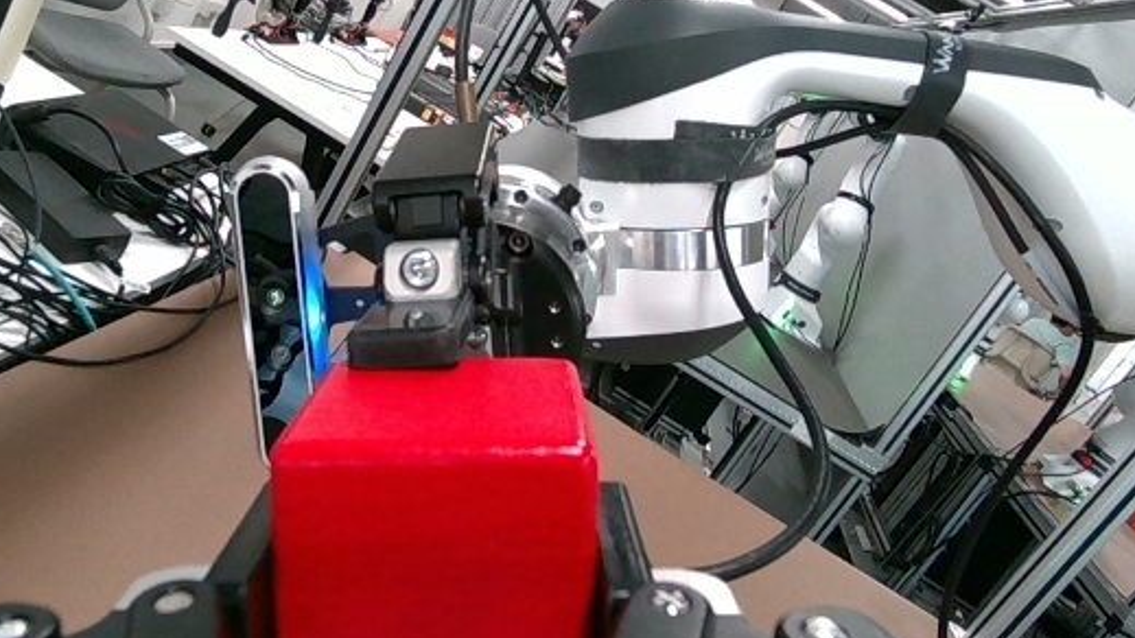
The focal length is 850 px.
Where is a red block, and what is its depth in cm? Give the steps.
Pixel: (434, 492)
Edges: (274, 539), (595, 539)
Size in pixels = 595 - 274 = 321 px
Real size ≈ 4.9 cm
Depth = focal length · real size / size in pixels = 850 · 4.9 / 321 = 13.0 cm
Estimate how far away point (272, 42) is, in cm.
249.3
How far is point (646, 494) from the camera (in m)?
1.155
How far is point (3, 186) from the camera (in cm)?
95.6
